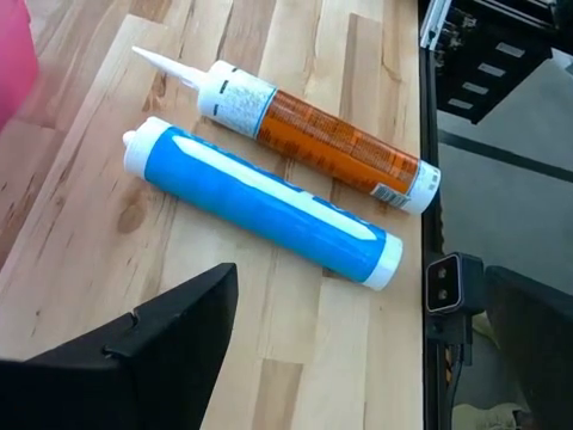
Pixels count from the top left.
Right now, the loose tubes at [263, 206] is 19.4 centimetres from the gripper tips.
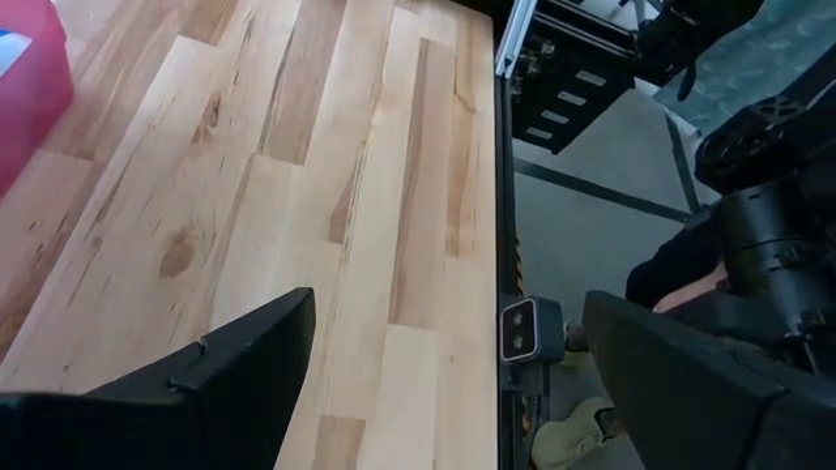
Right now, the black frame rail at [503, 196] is 33.5 centimetres from the gripper tips.
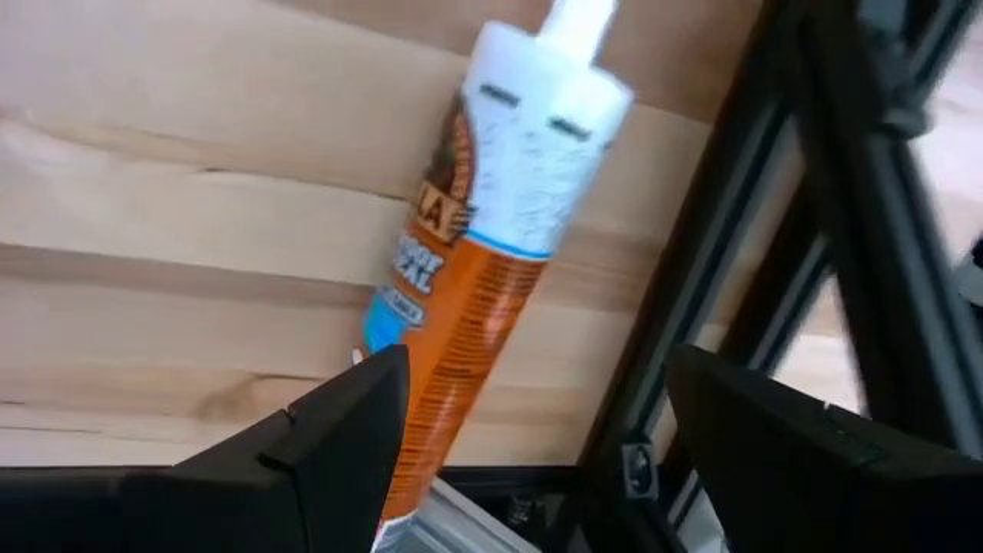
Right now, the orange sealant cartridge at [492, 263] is 4.5 centimetres from the gripper tips.
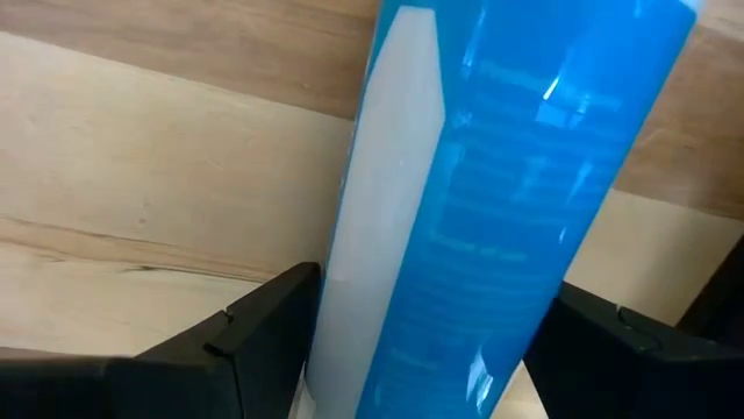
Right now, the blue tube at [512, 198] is 5.2 centimetres from the gripper tips.
